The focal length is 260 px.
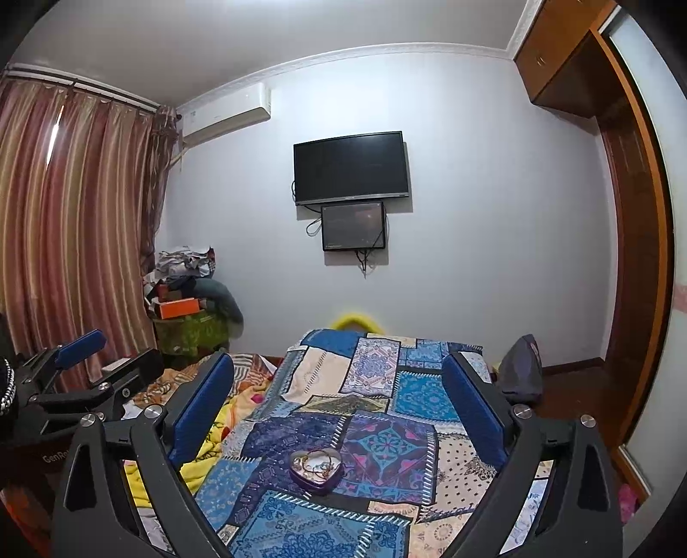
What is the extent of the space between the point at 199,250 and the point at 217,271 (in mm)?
240

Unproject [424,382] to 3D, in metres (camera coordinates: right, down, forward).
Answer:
(0.302, 0.330, 0.816)

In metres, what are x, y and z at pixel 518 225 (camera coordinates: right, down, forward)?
(1.185, -0.382, 1.390)

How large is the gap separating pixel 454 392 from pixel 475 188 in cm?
169.7

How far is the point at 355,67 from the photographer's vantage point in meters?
1.485

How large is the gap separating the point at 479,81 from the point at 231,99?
1892 mm

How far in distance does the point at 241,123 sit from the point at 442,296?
6.485 ft

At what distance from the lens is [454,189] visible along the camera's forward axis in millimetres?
1474

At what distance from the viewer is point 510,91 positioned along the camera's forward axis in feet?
4.020

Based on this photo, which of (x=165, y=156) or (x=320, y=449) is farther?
(x=165, y=156)

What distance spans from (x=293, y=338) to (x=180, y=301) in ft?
2.774

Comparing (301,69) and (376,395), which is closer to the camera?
(376,395)

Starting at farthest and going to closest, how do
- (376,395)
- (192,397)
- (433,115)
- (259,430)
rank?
1. (433,115)
2. (376,395)
3. (259,430)
4. (192,397)

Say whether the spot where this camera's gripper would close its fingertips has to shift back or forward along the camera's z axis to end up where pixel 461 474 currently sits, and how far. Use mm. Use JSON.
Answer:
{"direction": "forward", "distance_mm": 215}

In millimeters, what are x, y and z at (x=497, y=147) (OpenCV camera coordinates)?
(1081, -905, 1346)

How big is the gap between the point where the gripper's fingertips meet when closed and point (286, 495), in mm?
391

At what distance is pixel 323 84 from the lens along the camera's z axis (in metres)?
1.566

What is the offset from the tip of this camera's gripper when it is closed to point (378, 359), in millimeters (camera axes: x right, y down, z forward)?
(158, 242, 814)

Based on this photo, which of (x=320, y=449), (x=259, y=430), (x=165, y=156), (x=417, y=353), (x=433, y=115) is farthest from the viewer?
(x=165, y=156)

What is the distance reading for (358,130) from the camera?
1566 millimetres

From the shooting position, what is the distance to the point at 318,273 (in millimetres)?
1778

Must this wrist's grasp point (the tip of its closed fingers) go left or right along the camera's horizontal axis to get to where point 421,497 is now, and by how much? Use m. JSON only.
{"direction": "right", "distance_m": 0.149}

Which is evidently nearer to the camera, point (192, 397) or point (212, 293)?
point (192, 397)

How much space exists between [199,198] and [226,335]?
1.166 metres

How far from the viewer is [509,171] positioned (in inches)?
53.18

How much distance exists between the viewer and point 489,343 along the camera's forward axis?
60.79 inches

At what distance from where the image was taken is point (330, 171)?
1.586 metres
